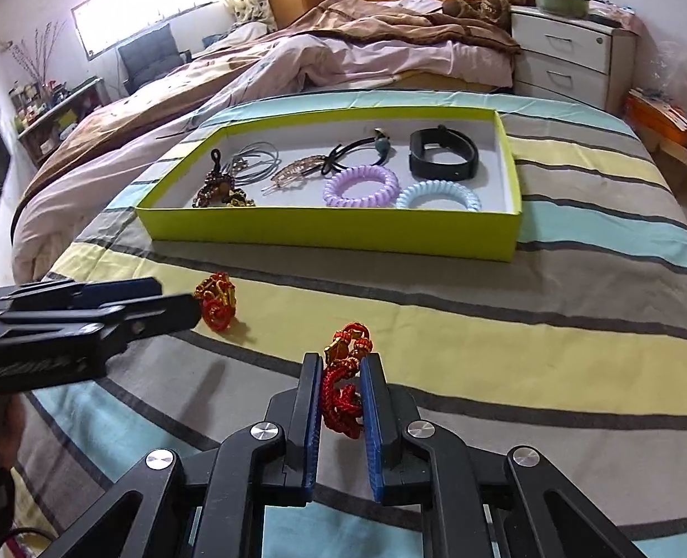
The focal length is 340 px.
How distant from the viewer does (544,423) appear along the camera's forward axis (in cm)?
11.7

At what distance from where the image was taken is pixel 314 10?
1.73 meters

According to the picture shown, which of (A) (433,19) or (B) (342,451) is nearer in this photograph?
(B) (342,451)

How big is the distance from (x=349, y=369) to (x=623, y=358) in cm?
13.5

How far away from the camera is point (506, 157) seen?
0.656ft

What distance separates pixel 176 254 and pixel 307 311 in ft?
0.42

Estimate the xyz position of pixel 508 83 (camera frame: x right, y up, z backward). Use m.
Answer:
(0.612, 0.723, -1.007)

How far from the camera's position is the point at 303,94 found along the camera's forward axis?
41.8 centimetres

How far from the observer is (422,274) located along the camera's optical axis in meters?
0.18

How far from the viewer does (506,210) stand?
0.638ft

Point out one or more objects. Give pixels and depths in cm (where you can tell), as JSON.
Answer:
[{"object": "red braided cord bracelet", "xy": [341, 383]}, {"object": "striped bedspread", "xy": [536, 339], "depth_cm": 14.3}]

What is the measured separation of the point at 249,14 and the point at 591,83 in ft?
8.32

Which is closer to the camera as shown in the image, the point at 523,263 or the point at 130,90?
the point at 523,263

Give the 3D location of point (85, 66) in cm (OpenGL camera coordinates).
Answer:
(-200.8, 166.6, -169.6)

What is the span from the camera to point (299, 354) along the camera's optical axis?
0.540ft

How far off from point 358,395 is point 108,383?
16.3 centimetres

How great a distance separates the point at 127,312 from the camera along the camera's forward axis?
0.422 ft

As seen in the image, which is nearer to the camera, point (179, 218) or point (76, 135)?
point (179, 218)
